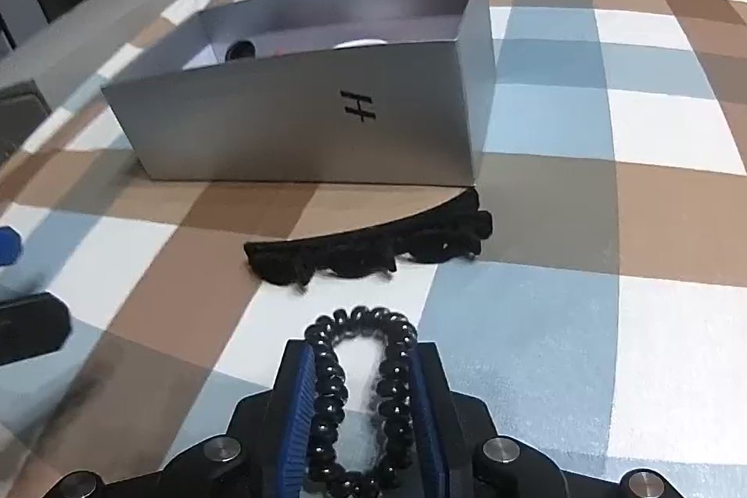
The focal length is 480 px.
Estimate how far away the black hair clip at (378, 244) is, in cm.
17.7
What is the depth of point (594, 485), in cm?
6.5
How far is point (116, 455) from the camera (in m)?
0.136
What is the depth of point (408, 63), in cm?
15.9
